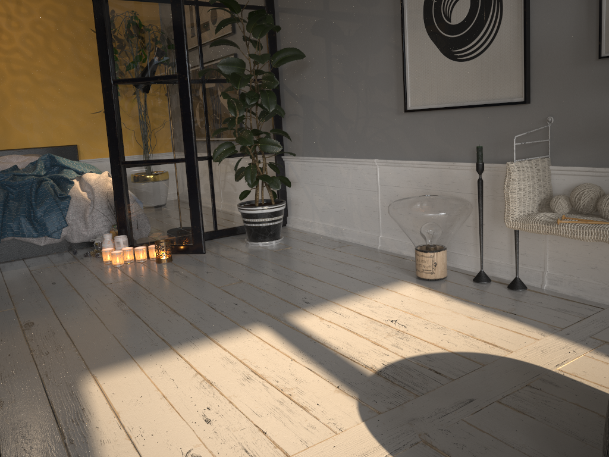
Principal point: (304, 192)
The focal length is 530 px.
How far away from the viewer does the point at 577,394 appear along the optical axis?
159cm

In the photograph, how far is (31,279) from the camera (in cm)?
328

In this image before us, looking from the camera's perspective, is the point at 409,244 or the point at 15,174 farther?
the point at 15,174

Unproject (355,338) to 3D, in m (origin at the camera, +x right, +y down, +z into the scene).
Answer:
(0.20, 0.58, 2.09)

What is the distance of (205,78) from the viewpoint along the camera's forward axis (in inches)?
157

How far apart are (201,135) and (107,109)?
0.71 m

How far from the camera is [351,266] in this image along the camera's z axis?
122 inches

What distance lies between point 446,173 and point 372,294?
850 mm

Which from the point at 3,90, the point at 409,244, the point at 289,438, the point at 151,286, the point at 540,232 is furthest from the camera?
the point at 3,90

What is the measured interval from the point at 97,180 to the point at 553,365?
3.48m

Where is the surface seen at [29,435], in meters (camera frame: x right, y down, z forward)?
(-0.81, 0.72, 1.55)

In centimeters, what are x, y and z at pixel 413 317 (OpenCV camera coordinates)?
(47, 54, 227)

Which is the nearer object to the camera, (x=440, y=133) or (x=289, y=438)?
(x=289, y=438)

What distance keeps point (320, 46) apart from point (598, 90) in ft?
6.71

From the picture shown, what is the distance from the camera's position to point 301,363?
1.91 m

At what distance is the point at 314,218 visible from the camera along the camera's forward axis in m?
4.15

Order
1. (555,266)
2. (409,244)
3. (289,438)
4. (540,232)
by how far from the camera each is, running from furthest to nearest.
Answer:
1. (409,244)
2. (555,266)
3. (540,232)
4. (289,438)

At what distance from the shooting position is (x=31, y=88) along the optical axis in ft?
18.7

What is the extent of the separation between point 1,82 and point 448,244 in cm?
496

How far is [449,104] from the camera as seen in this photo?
113 inches

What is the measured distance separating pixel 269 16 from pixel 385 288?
2.23 m

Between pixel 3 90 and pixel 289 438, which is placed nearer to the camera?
pixel 289 438

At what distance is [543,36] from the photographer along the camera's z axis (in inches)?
94.4
